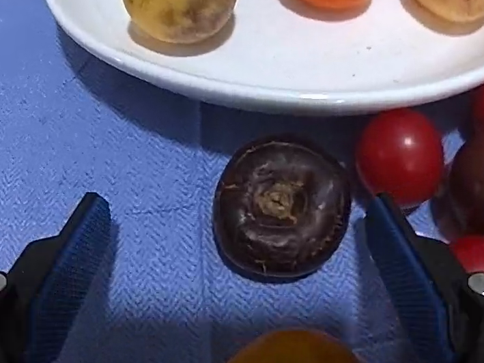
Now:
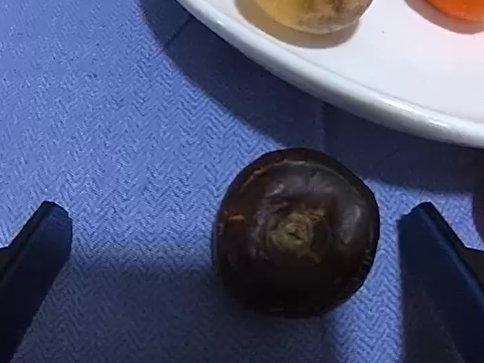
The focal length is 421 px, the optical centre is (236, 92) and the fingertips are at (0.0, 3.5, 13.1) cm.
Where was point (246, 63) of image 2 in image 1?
[130, 78]
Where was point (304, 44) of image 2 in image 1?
[180, 53]
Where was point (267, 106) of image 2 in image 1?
[154, 109]
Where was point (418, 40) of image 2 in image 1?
[290, 33]
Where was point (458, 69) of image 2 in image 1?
[328, 53]
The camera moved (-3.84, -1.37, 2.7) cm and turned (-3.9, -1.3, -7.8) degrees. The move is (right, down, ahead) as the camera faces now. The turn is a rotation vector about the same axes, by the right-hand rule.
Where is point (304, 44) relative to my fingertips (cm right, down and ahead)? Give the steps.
Match in image 1: (180, 53)
Lens distortion: small
With the camera's turn undone = (180, 53) rotated by (3.9, 1.3, 7.8) degrees = (197, 17)
Shift in x = 197 - 304 = -107 px
Pixels from centre = 197 - 236 = -39 px
Depth = (focal length * move right - pixels from centre * move ahead) / shift = (421 * (-3.84) - (-39) * 2.7) / (-107) = (-1616.64 - (-105.3)) / (-107) = -1511.34 / (-107) = 14.1 cm
Right of the camera = (x - centre x) * depth / focal length = (304 - 236) * 14.1 / 421 = 2.3 cm
Down from the camera = (y - centre y) * depth / focal length = (44 - 92) * 14.1 / 421 = -1.6 cm
From the fingertips = (right, down, depth) - fingertips = (2.3, -1.6, 14.1) - (0.0, 3.5, 13.1) = (2.3, -5.1, 1.0) cm
Between the fingers? no
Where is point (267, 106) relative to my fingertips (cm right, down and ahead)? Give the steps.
Match in image 1: (154, 109)
Lens distortion: small
With the camera's turn undone = (154, 109) rotated by (3.9, 1.3, 7.8) degrees = (164, 70)
Shift in x = 164 - 267 = -103 px
Pixels from centre = 164 - 236 = -72 px
Depth = (focal length * move right - pixels from centre * move ahead) / shift = (421 * (-3.84) - (-72) * 2.7) / (-103) = (-1616.64 - (-194.4)) / (-103) = -1422.24 / (-103) = 13.8 cm
Right of the camera = (x - centre x) * depth / focal length = (267 - 236) * 13.8 / 421 = 1.0 cm
Down from the camera = (y - centre y) * depth / focal length = (106 - 92) * 13.8 / 421 = 0.5 cm
From the fingertips = (right, down, depth) - fingertips = (1.0, 0.5, 13.8) - (0.0, 3.5, 13.1) = (1.0, -3.0, 0.7) cm
Between the fingers? no
